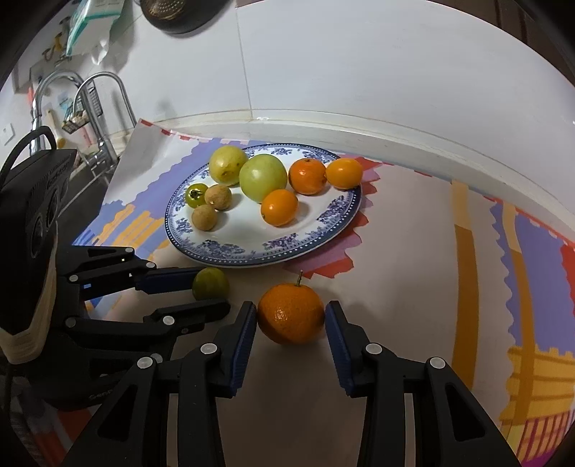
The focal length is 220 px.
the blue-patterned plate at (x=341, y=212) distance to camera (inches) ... 7.6
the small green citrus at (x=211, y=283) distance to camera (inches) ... 5.8
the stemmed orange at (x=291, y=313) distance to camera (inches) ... 4.3
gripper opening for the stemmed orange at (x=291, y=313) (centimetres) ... 3.7
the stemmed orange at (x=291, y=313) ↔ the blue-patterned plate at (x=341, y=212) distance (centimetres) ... 11.6
